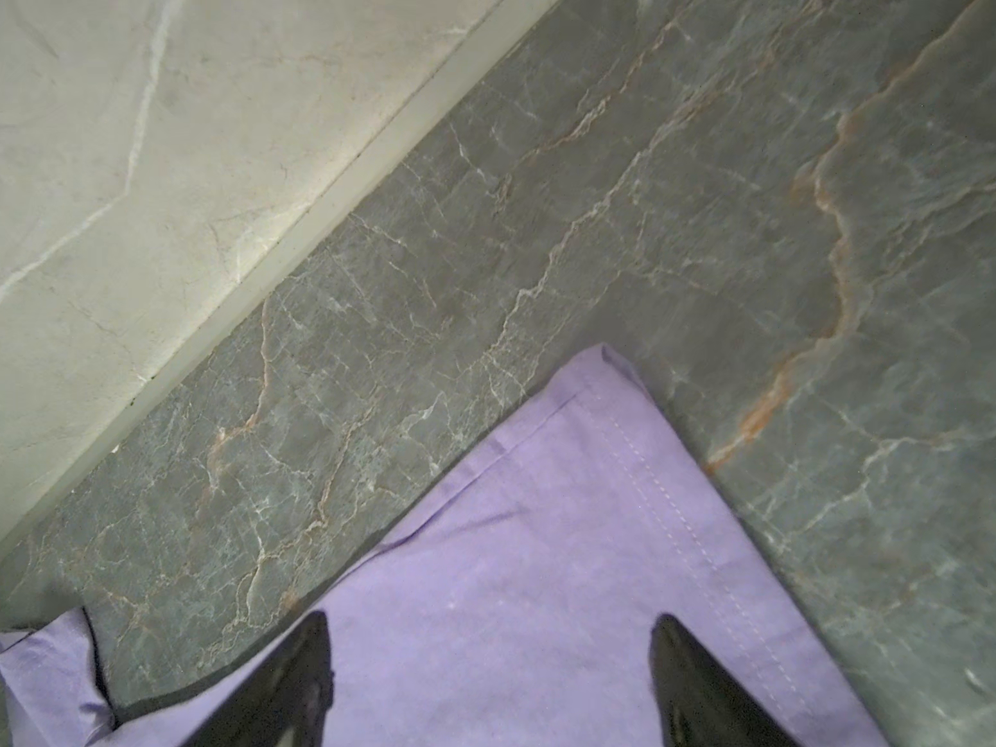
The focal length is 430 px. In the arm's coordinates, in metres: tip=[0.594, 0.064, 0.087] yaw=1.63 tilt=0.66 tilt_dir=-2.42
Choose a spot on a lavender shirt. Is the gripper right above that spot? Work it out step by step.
Lavender shirt: pixel (576, 531)
Where the gripper would land: (570, 539)
Error right in the picture ~ 0.002 m
Error up in the picture ~ 0.003 m
Picture right, in the arm's axes = (cos(yaw), sin(yaw)) = (cos(1.63), sin(1.63)) = (-0.059, 0.998)
Picture up, in the arm's axes = (-sin(yaw), cos(yaw)) = (-0.998, -0.059)
Move = error right * picture right + error up * picture up = 0.002 * (-0.059, 0.998) + 0.003 * (-0.998, -0.059) = (-0.003, 0.002) m
Goal = tip + move = (0.594, 0.064) + (-0.003, 0.002) = (0.591, 0.066) m
Length of the move = sqrt((-0.003)**2 + 0.002**2) = 0.004 m
Lined up (within 0.02 m)? 0.004 < 0.02, so yes
